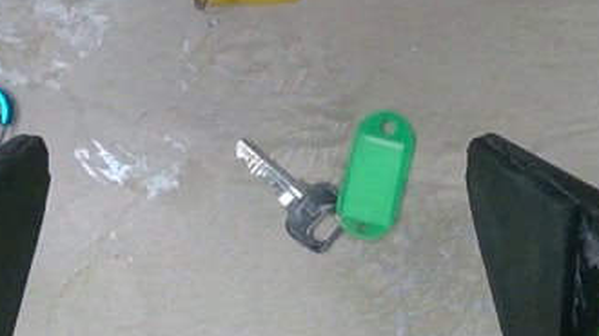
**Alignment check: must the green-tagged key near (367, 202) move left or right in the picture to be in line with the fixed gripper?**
Left.

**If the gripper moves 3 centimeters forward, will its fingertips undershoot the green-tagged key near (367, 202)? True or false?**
True.

